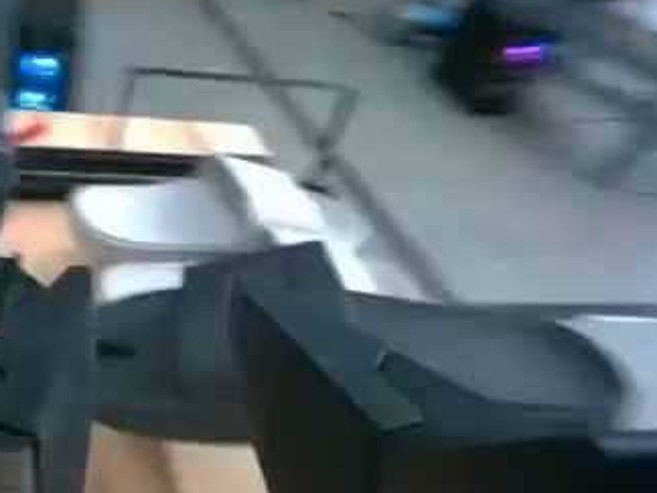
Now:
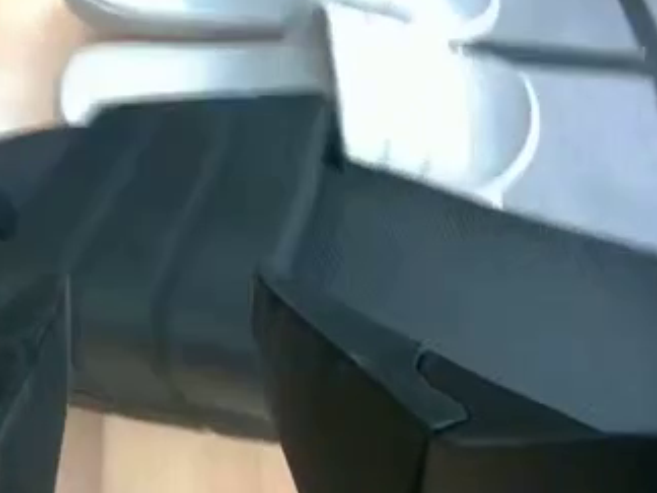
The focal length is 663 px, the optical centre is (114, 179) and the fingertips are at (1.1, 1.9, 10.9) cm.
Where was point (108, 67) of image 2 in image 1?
[126, 276]
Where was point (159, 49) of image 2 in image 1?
[156, 266]
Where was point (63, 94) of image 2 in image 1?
[104, 290]
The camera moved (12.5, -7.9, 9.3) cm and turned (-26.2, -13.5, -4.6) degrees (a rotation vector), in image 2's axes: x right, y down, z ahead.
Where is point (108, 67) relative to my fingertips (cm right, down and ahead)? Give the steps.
Same point in image 1: (126, 276)
Lens distortion: small
With the camera's turn undone = (126, 276) rotated by (26.2, 13.5, 4.6) degrees = (297, -30)
Parallax in x = 297 - 108 = 189 px
Pixels from centre = 297 - 114 = 183 px
Depth = (focal length * move right - pixels from centre * move ahead) / parallax = (663 * 12.5 - 183 * 9.3) / 189 = (8287.5 - 1701.9) / 189 = 6585.6 / 189 = 34.8 cm
Right of the camera = (x - centre x) * depth / focal length = (108 - 114) * 34.8 / 663 = -0.3 cm
Down from the camera = (y - centre y) * depth / focal length = (67 - 179) * 34.8 / 663 = -5.9 cm
From the fingertips = (right, down, depth) - fingertips = (-0.3, -5.9, 34.8) - (1.1, 1.9, 10.9) = (-1.4, -7.8, 23.9) cm
Is that point where the fingertips would close? no
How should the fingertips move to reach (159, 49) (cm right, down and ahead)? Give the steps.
Same point in image 1: (156, 266)
Lens distortion: small
With the camera's turn undone = (156, 266) rotated by (26.2, 13.5, 4.6) degrees = (332, -40)
Parallax in x = 332 - 159 = 173 px
Pixels from centre = 332 - 114 = 218 px
Depth = (focal length * move right - pixels from centre * move ahead) / parallax = (663 * 12.5 - 218 * 9.3) / 173 = (8287.5 - 2027.4) / 173 = 6260.1 / 173 = 36.2 cm
Right of the camera = (x - centre x) * depth / focal length = (159 - 114) * 36.2 / 663 = 2.5 cm
Down from the camera = (y - centre y) * depth / focal length = (49 - 179) * 36.2 / 663 = -7.1 cm
From the fingertips = (right, down, depth) - fingertips = (2.5, -7.1, 36.2) - (1.1, 1.9, 10.9) = (1.4, -9.0, 25.3) cm
Is that point where the fingertips would close? no
